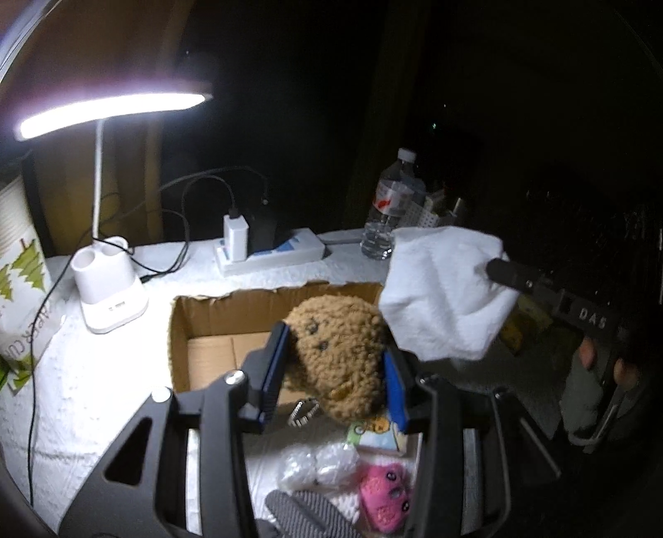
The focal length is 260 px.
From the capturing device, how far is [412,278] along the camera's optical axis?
0.678ft

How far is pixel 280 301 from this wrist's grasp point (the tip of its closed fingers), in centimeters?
16.8

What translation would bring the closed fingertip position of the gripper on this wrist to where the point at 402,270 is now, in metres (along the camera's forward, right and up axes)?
(0.084, 0.064, 0.032)

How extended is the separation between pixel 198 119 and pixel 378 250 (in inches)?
18.48

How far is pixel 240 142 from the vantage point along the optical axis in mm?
529

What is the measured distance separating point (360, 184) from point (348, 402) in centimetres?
105.8

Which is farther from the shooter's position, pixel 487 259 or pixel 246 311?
pixel 246 311

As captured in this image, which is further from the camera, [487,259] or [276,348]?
[487,259]

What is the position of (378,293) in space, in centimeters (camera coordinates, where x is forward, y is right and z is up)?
(33.9, 6.6, -3.6)

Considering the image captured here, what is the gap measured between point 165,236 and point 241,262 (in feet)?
0.936

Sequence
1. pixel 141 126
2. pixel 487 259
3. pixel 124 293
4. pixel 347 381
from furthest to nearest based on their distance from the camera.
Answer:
pixel 141 126 > pixel 124 293 > pixel 487 259 > pixel 347 381

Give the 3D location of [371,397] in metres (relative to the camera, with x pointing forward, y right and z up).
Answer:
(0.090, 0.017, -0.052)

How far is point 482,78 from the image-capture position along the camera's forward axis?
43.12 inches

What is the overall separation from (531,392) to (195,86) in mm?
608

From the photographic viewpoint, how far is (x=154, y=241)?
48.0cm

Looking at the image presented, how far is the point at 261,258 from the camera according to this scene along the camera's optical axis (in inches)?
15.30

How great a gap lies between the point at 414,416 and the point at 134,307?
0.341 m

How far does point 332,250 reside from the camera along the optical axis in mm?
503

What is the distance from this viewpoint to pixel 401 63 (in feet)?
2.356

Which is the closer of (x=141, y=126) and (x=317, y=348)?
(x=317, y=348)

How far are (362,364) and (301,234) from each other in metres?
0.396

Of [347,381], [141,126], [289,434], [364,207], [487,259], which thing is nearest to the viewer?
[347,381]

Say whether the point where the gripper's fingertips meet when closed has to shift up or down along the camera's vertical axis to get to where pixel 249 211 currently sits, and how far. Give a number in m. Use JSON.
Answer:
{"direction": "up", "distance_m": 0.116}

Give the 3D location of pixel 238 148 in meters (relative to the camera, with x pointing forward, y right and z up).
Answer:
(0.534, -0.218, 0.282)

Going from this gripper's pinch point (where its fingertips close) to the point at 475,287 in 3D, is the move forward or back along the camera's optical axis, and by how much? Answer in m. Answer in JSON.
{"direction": "forward", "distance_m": 0.048}

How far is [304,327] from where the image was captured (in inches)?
4.35

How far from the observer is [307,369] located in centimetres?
10.0
